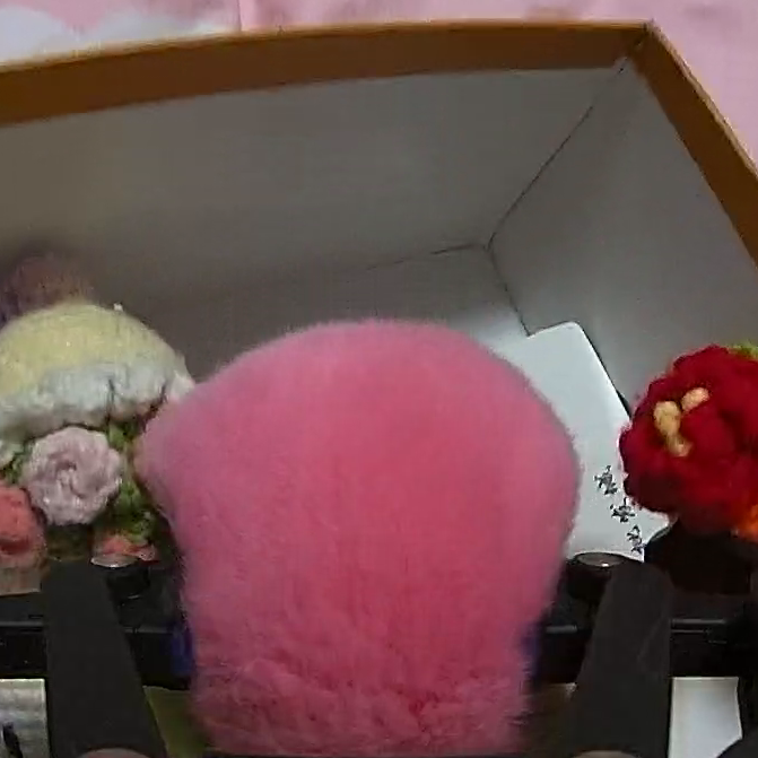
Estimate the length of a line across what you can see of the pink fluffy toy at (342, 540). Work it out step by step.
Actual size ≈ 5.0 cm
Opposite edges: (178, 543), (566, 537)
Size in pixels = sqrt((566 - 178)^2 + (543 - 537)^2) = 388 px
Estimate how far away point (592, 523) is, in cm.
23.3
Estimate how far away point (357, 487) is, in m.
0.098
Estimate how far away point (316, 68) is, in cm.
17.6
